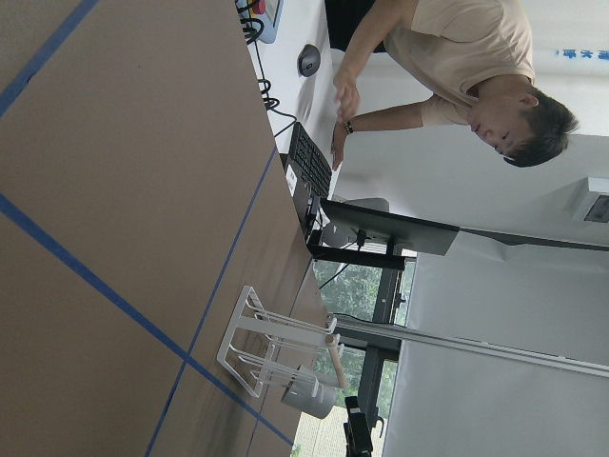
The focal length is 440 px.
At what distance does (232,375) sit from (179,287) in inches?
10.76

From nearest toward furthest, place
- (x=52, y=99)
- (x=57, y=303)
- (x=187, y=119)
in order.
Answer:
(x=52, y=99), (x=57, y=303), (x=187, y=119)

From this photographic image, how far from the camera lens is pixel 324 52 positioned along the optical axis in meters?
1.355

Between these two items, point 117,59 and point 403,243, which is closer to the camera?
point 117,59

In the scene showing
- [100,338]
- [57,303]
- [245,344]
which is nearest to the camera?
[57,303]

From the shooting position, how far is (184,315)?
0.573 m

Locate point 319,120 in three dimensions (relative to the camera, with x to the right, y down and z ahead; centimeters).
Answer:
(4.5, -35.1, 140.5)

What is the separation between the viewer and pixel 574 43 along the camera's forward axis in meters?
2.199

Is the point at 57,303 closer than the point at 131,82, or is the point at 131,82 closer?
the point at 57,303

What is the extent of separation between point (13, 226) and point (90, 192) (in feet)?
0.254

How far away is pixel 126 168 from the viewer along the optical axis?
429mm

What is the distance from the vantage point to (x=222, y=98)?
0.588 meters

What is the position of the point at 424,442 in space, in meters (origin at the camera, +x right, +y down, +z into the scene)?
(0.632, 1.114, 2.332)

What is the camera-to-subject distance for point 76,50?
35.3 centimetres

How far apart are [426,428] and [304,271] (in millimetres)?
1712

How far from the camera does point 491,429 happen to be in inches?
90.98

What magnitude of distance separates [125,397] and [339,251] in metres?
0.837

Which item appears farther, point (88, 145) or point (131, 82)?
point (131, 82)

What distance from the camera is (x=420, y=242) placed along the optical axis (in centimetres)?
117.0

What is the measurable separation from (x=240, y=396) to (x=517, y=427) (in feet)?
6.762

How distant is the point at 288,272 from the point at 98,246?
60.2 centimetres

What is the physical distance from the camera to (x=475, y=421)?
2343 mm

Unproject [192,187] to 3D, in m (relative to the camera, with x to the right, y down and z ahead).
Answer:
(-0.139, -0.055, 0.550)
